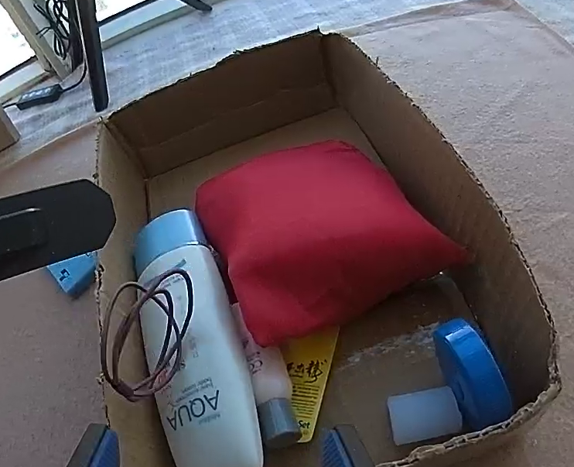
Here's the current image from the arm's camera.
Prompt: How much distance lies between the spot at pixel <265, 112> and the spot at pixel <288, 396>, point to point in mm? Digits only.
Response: 201

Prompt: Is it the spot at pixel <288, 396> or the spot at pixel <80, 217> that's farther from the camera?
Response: spot at pixel <288, 396>

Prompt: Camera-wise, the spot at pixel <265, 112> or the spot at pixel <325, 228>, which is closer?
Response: spot at pixel <325, 228>

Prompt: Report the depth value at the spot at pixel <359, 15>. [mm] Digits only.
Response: 433

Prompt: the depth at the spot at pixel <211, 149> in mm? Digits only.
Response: 329

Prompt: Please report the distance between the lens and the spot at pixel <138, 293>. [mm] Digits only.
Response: 227

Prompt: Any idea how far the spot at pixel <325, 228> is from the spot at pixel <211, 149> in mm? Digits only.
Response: 154

